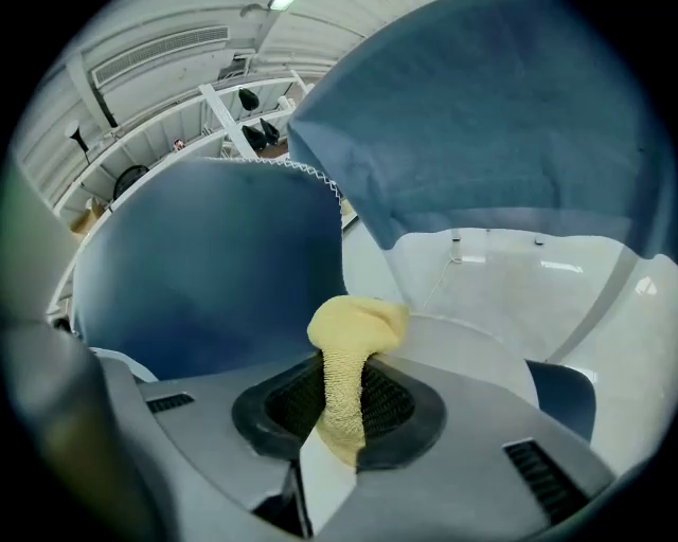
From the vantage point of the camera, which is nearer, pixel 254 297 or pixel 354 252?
pixel 254 297

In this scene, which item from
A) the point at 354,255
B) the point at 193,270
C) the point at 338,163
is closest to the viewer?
the point at 193,270

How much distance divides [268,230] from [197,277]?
0.110m

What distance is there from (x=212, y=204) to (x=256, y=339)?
0.632 ft

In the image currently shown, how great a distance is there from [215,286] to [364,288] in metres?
0.909

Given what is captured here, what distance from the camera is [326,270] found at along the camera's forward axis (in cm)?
24.5

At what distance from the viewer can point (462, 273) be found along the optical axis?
702 millimetres

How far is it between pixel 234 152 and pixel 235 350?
1.925 metres

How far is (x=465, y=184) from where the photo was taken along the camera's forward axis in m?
0.173

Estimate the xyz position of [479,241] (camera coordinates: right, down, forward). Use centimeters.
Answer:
(82.2, -18.5, 77.3)

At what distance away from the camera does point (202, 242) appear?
163mm

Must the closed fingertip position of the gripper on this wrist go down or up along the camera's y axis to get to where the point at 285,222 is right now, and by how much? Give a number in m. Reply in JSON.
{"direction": "up", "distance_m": 0.118}

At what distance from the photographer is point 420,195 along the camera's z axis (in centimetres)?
23.1

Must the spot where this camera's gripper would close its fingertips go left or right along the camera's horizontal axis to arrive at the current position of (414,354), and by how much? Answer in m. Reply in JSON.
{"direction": "right", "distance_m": 0.095}

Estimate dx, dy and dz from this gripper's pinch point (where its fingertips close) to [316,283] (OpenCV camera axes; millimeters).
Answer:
(-32, -37, 134)

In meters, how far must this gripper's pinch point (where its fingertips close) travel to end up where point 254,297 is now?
0.144

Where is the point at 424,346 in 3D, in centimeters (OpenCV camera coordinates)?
(10.0, 9.0, 17.1)

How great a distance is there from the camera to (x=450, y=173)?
0.173 m

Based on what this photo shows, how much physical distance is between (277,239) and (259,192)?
0.067m

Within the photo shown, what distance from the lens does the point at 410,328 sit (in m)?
0.199

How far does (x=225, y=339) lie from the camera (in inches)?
6.95

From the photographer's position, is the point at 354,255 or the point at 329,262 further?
the point at 354,255

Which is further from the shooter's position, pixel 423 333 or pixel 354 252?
pixel 354 252

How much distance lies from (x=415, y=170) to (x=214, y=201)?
0.285 m

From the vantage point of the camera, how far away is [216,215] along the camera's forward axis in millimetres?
169

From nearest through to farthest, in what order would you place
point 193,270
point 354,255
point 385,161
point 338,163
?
point 193,270, point 385,161, point 338,163, point 354,255

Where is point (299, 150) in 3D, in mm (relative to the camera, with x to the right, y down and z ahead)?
(-83, -240, 263)
